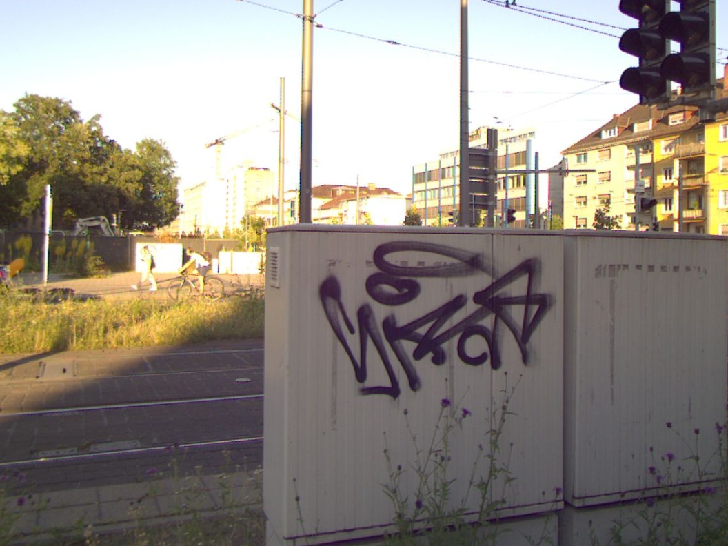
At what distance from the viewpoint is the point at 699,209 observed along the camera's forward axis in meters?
70.1

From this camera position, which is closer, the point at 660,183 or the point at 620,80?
the point at 620,80

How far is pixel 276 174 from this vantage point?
3695cm

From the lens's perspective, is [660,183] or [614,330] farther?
[660,183]

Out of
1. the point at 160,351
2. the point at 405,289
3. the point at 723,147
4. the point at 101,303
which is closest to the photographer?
the point at 405,289

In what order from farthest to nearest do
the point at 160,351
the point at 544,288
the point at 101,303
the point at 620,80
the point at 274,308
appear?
the point at 101,303, the point at 160,351, the point at 620,80, the point at 544,288, the point at 274,308

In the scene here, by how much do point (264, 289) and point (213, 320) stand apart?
388 inches

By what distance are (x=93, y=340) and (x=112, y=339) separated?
272mm

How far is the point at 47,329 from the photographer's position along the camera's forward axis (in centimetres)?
1002

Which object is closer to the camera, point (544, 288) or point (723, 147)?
point (544, 288)

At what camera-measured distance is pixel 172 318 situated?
39.2 feet

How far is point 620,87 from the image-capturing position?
4.91m

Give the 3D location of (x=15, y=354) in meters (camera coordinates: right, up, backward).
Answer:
(-4.66, -1.03, -9.13)

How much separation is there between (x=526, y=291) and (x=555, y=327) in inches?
10.2

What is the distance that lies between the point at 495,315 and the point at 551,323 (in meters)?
0.27

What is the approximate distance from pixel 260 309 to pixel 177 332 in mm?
8743

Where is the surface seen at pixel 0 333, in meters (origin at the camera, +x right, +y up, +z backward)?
(-5.03, -0.80, -9.45)

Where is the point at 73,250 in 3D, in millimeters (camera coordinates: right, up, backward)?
(-17661, 1338, -41224)

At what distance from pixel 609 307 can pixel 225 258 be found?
4370 centimetres

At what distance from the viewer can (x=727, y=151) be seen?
220 feet

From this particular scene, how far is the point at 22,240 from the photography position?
135 feet

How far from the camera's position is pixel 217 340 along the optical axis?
1054 centimetres

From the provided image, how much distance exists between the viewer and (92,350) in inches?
371
